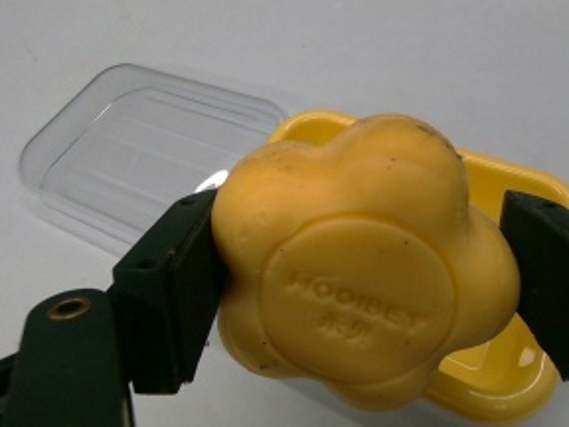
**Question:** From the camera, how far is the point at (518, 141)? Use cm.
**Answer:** ~20.7 centimetres.

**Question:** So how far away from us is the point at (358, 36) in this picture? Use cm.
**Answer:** ~26.9 centimetres.

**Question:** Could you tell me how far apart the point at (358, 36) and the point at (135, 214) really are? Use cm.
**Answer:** ~17.3 centimetres.

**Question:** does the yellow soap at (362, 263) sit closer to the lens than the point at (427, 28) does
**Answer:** Yes.

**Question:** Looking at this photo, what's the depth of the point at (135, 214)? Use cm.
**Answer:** ~22.7 centimetres.

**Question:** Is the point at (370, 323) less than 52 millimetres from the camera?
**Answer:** No.

